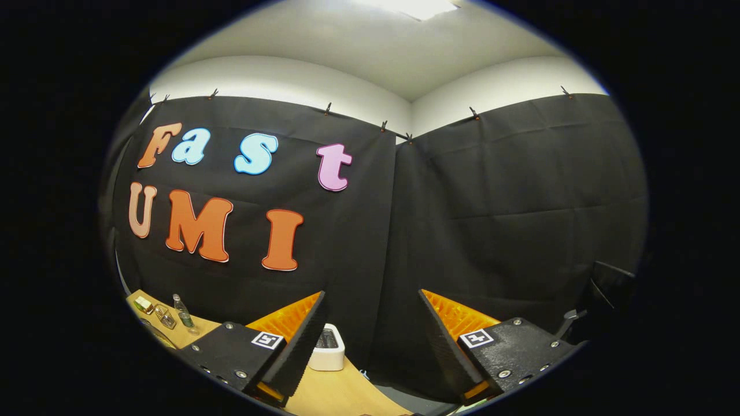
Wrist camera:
Of the spot at pixel [213, 205] and the spot at pixel [306, 134], the one with the larger depth is the spot at pixel [306, 134].
Measured from the camera, the spot at pixel [431, 326] is 9.8 centimeters away.
Between the spot at pixel [320, 237] and the spot at pixel [232, 197], the one more in the foreground is the spot at pixel [232, 197].
The distance from the camera to the spot at pixel [398, 317] is 72.7 centimeters.
The photo places the spot at pixel [218, 268] at a depth of 53.4 centimeters.
